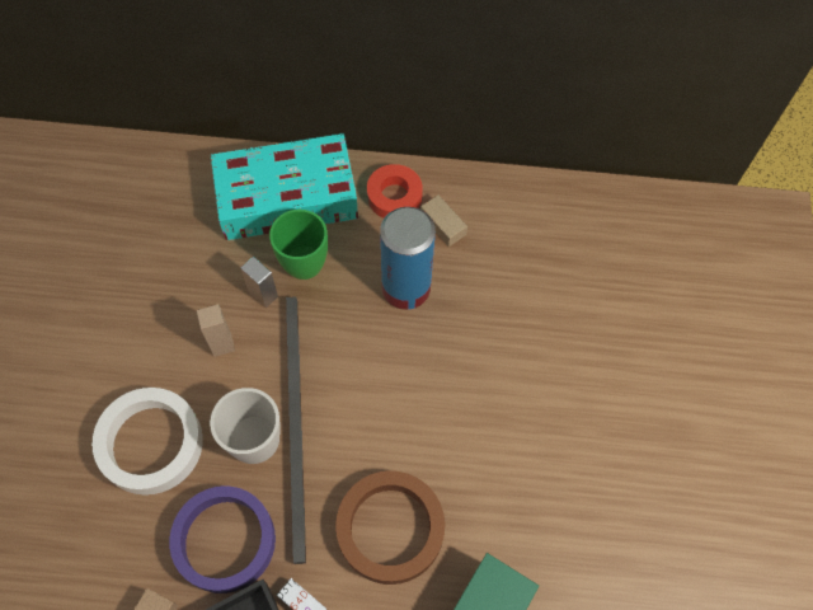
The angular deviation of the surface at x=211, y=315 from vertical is 90°.
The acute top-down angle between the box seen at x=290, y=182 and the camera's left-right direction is 11°.
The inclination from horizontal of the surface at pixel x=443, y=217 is 1°.
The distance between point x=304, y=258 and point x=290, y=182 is 0.110 m.
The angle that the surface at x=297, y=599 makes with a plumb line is 89°.
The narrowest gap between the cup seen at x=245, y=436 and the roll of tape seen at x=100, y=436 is 0.023 m.
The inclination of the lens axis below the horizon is 65°.
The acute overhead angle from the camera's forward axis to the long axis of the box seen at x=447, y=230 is 39°.
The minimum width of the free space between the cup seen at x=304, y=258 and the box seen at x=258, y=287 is 0.019 m.
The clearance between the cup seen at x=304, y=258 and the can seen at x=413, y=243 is 0.061 m.
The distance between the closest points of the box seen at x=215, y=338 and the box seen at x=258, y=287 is 0.046 m.
